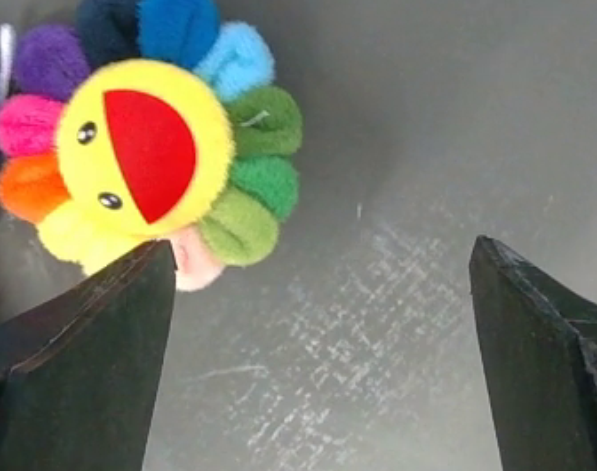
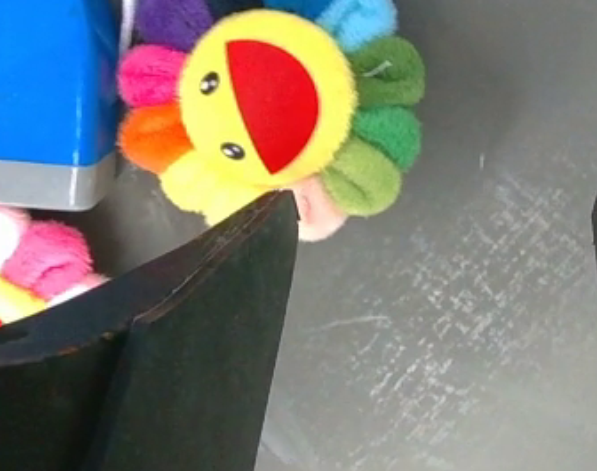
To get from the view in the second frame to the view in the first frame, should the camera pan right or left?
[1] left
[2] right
[2]
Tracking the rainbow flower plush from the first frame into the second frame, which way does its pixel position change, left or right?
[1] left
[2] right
[2]
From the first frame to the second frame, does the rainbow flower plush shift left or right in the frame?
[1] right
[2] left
[1]
